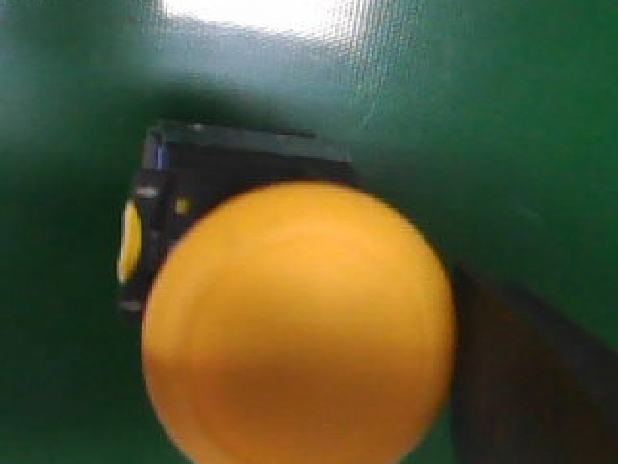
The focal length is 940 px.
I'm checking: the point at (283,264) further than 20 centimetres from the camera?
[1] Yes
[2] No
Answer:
2
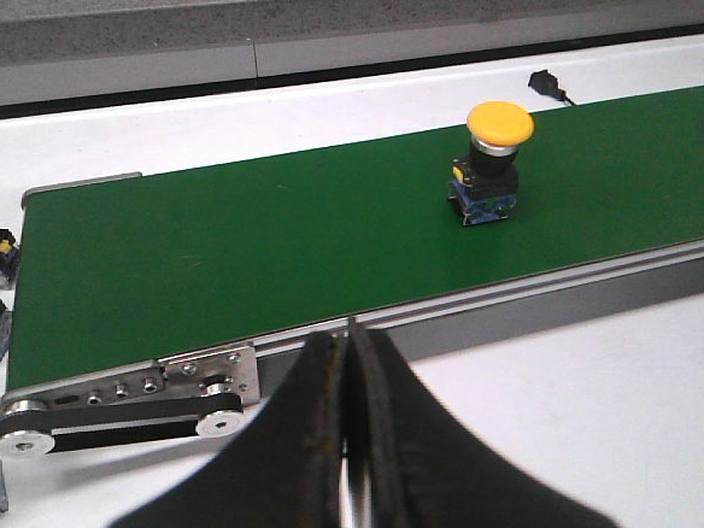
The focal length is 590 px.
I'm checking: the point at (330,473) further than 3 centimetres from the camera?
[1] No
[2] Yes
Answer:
2
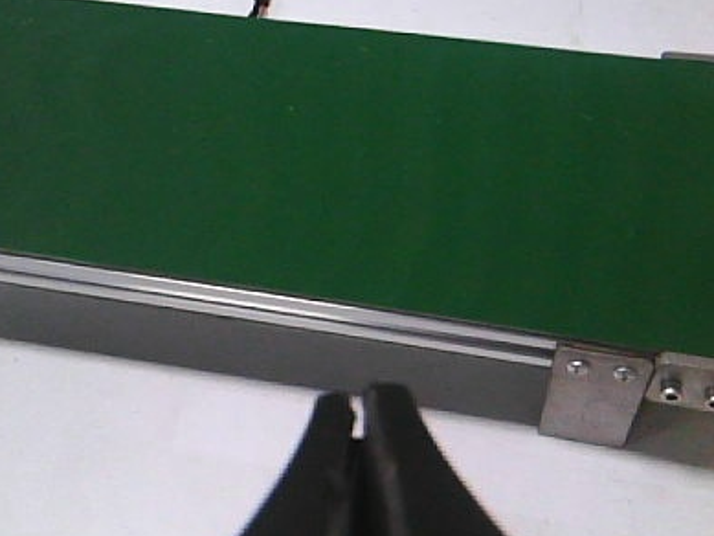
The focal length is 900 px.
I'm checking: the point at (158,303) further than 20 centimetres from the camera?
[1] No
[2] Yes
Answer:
2
